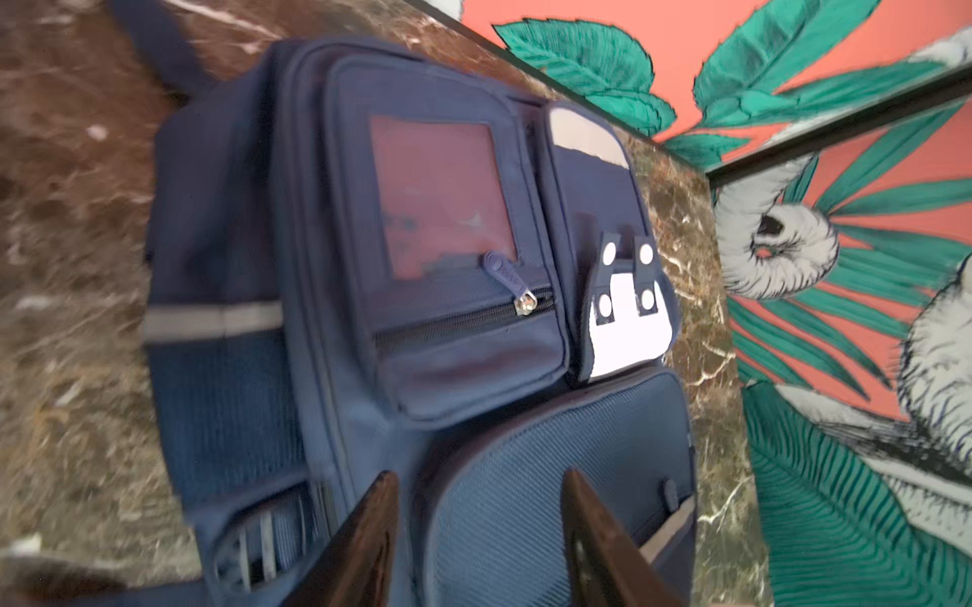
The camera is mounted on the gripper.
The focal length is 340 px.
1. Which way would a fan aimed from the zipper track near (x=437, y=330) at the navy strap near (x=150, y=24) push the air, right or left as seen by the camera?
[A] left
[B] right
A
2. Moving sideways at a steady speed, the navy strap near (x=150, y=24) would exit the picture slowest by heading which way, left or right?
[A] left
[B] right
B
